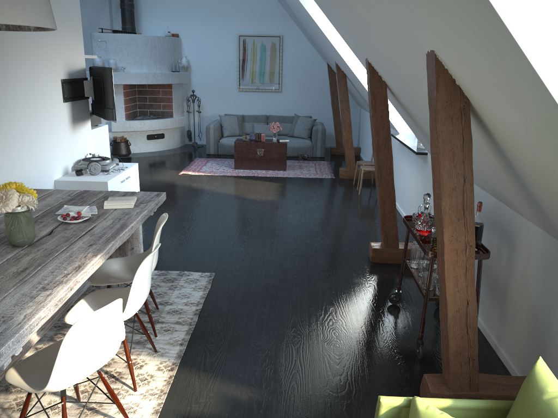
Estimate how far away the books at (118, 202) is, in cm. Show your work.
Opposite edges: (104, 202), (135, 202)
Physical size ≈ 23.3 cm
Apparent size = 135 - 104 = 31 px
Focal length ≈ 480 px
Distance = focal length × physical size / apparent size = 480 × 23.3 / 31 = 360.8 cm
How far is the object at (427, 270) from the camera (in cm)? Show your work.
Opposite edges: (425, 261), (425, 281)
Physical size ≈ 13.5 cm
Apparent size = 281 - 261 = 20 px
Distance = focal length × physical size / apparent size = 480 × 13.5 / 20 = 324.0 cm
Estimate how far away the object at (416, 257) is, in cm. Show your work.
Opposite edges: (416, 244), (415, 268)
Physical size ≈ 17.8 cm
Apparent size = √((416 - 415)² + (268 - 244)²) = 24 px
Distance = focal length × physical size / apparent size = 480 × 17.8 / 24 = 356.0 cm
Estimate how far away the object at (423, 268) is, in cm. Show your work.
Opposite edges: (423, 259), (422, 277)
Physical size ≈ 12.2 cm
Apparent size = √((423 - 422)² + (277 - 259)²) = 18 px
Distance = focal length × physical size / apparent size = 480 × 12.2 / 18 = 325.3 cm
